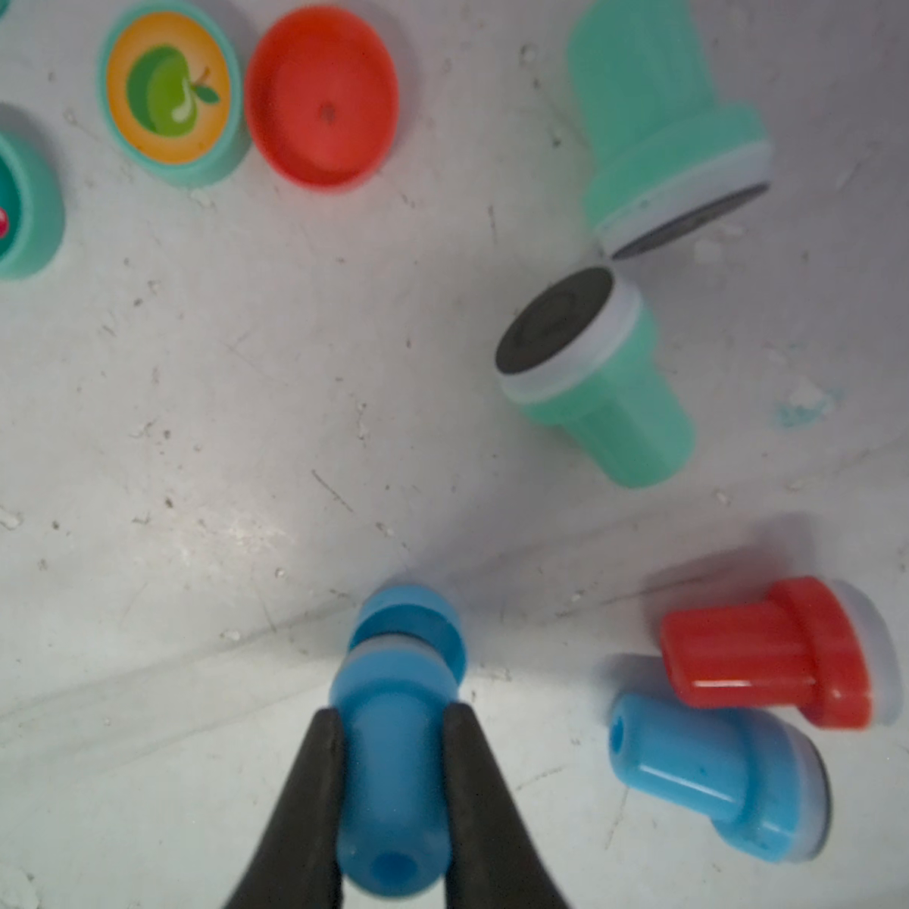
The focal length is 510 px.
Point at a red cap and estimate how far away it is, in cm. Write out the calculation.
Location: (320, 70)
Opposite edges: (245, 93), (397, 102)
Apparent size = √((397 − 245)² + (102 − 93)²) = 152 px
True size ≈ 2.7 cm
Distance = focal length × true size ÷ apparent size = 510 × 2.7 ÷ 152 = 9.1 cm
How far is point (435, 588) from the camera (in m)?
0.116
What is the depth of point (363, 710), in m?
0.086
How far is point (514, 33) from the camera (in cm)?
9.1
